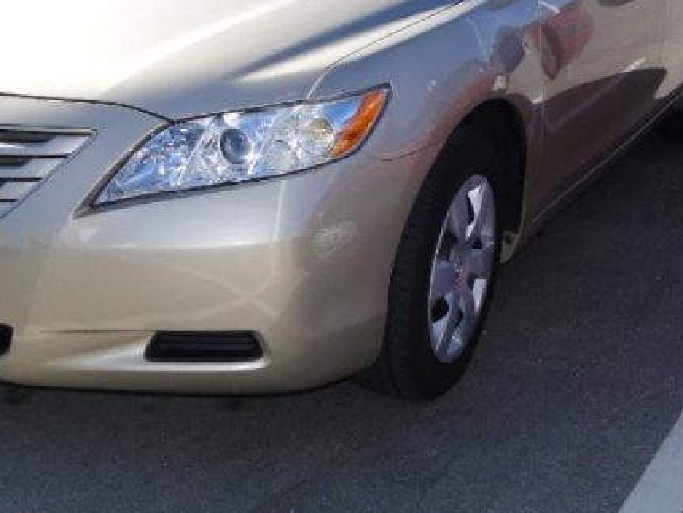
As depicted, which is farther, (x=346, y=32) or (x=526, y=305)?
(x=526, y=305)

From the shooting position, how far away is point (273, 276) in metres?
2.60

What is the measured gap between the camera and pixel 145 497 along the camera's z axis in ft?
9.50

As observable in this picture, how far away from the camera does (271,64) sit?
108 inches

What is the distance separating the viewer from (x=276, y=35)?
2.85 metres

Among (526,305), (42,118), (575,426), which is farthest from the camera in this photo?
(526,305)

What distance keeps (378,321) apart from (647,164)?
313 cm

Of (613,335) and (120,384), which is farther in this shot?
(613,335)

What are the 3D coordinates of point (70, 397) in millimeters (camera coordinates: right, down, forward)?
(-797, 415, 3335)

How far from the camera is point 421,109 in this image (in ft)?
9.43

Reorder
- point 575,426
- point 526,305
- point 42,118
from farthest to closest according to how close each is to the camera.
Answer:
point 526,305
point 575,426
point 42,118

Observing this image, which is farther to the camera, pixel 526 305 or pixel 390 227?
pixel 526 305

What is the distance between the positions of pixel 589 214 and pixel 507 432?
1944 millimetres

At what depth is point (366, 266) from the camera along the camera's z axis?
2.79m

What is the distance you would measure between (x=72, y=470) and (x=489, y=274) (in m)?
1.36

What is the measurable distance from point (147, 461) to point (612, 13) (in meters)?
2.30

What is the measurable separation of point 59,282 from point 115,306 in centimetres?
14

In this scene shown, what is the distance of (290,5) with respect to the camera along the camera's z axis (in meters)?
3.03

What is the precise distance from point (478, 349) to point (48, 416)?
1372mm

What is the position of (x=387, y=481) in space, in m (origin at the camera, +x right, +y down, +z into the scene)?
(0.12, 0.58, 3.00)

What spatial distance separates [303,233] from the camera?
2608mm

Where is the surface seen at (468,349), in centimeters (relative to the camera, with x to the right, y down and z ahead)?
(38, 27, 344)

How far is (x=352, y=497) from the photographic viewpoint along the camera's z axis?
2.92 meters
